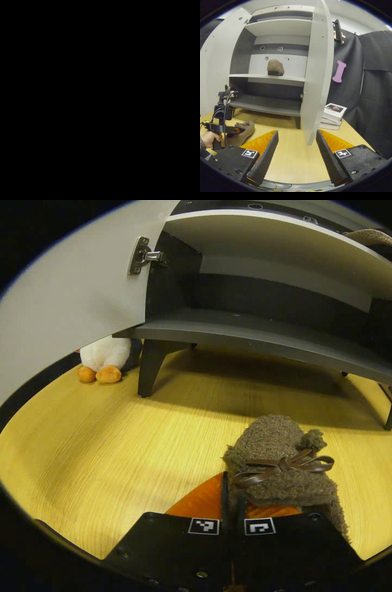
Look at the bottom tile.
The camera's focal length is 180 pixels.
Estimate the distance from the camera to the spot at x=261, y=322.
25.4 cm.
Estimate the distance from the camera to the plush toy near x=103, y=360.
30.0 cm.
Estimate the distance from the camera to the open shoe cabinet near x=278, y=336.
18.1 cm.
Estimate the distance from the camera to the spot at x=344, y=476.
12.7 cm.
